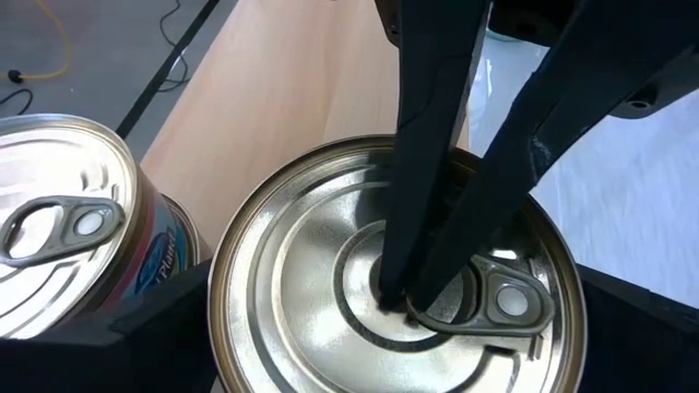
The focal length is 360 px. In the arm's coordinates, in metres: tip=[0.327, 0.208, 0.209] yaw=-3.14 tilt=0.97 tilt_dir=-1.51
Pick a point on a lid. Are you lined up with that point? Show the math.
Lid: at (350, 300)
Spot straight below the gripper: (385, 262)
Gap right in the image ≈ -0.009 m
Gap up in the image ≈ -0.018 m
Image right, in the arm's axes = (cos(yaw), sin(yaw)) = (cos(-3.14), sin(-3.14)) = (-1.000, -0.002)
Image up, in the arm's axes = (-sin(yaw), cos(yaw)) = (0.002, -1.000)
Move = gap right × image right + gap up × image up = -0.009 × (-1.000, -0.002) + (-0.018) × (0.002, -1.000) = (0.009, 0.018) m
Goal = tip + move = (0.327, 0.208) + (0.009, 0.018) = (0.336, 0.226) m
Distance to move = √(0.009² + 0.018²) = 0.02012 m
Lined up (within 0.02 m)? 0.02012 ≥ 0.02, so no
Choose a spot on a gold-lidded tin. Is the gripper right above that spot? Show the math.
Gold-lidded tin: at (295, 272)
Spot straight below the gripper: (385, 262)
Gap right in the image ≈ -0.023 m
Gap up in the image ≈ -0.012 m
Image right, in the arm's axes = (cos(yaw), sin(yaw)) = (cos(-3.14), sin(-3.14)) = (-1.000, -0.002)
Image up, in the arm's axes = (-sin(yaw), cos(yaw)) = (0.002, -1.000)
Move = gap right × image right + gap up × image up = -0.023 × (-1.000, -0.002) + (-0.012) × (0.002, -1.000) = (0.023, 0.012) m
Goal = tip + move = (0.327, 0.208) + (0.023, 0.012) = (0.350, 0.220) m
Distance to move = √(0.023² + 0.012²) = 0.026 m
Lined up (within 0.02 m)? 0.026 ≥ 0.02, so no
